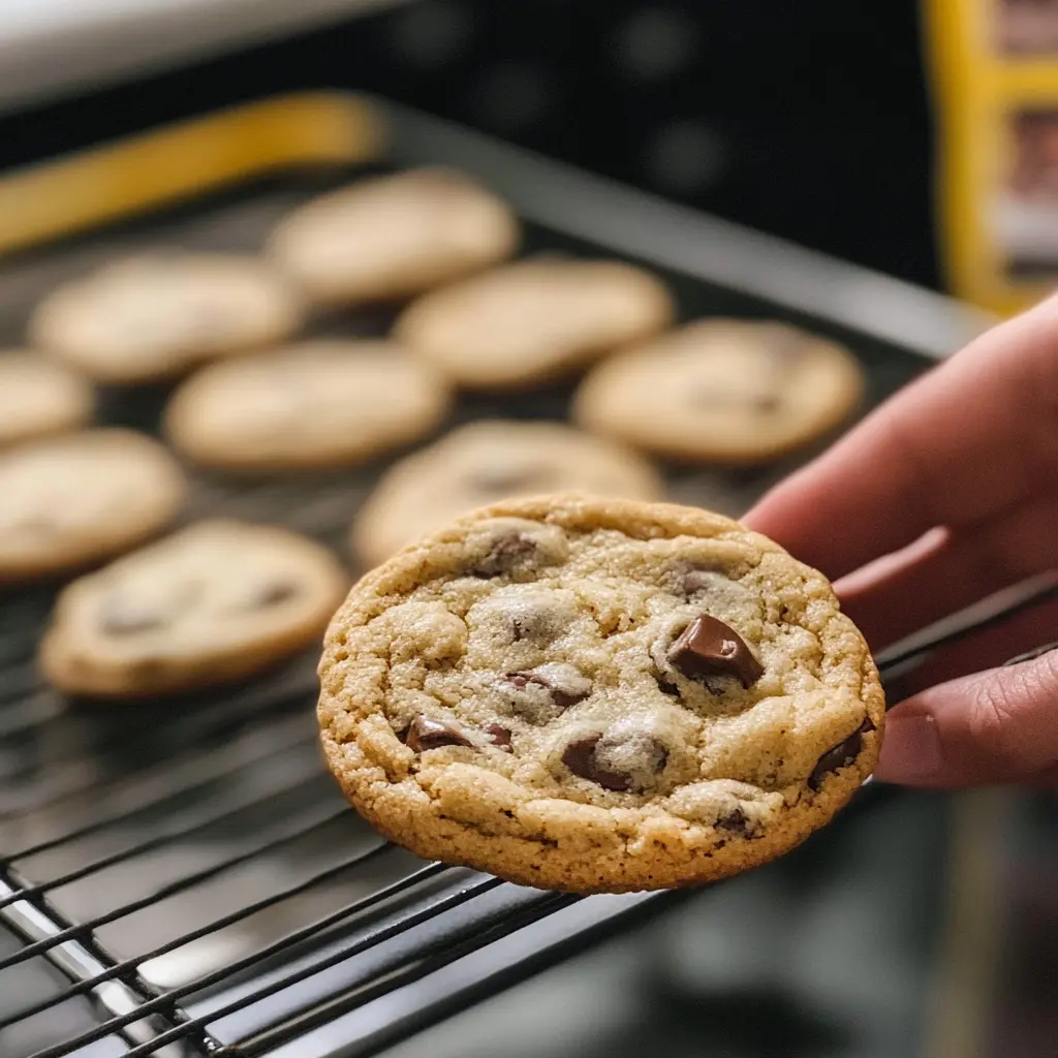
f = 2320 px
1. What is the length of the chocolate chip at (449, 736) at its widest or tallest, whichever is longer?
0.015 meters.
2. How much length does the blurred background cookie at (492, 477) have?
0.064 meters.
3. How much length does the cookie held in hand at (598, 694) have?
0.082 meters.
